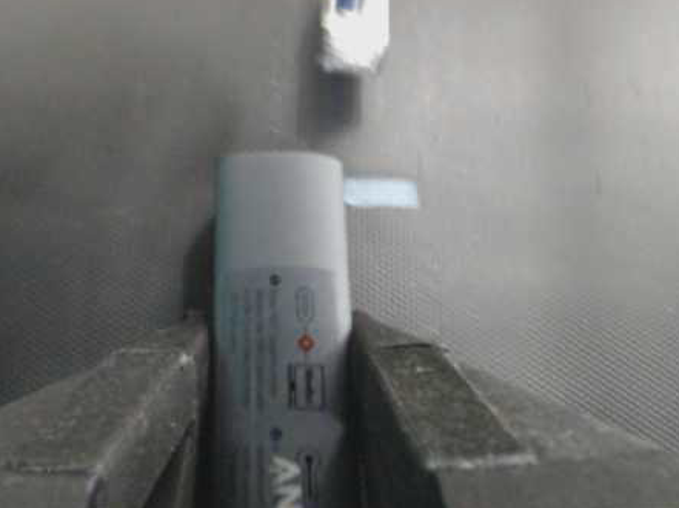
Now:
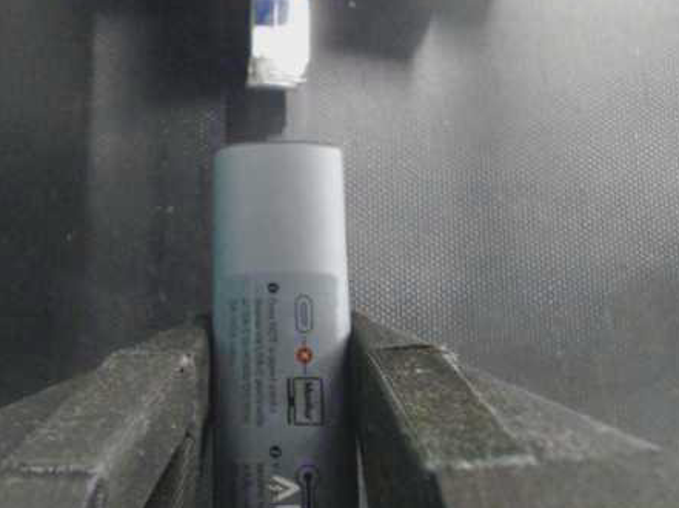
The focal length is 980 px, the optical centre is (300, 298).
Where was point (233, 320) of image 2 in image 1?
moved
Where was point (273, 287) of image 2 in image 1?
moved
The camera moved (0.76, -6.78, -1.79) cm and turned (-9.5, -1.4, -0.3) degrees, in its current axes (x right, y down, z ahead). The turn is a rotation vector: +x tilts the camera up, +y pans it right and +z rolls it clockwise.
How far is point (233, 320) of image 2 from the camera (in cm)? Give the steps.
In image 1: it moved, so can't triangulate
Estimated depth ~ 14.8 cm
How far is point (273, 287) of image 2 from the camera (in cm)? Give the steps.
In image 1: it moved, so can't triangulate
Estimated depth ~ 14.7 cm
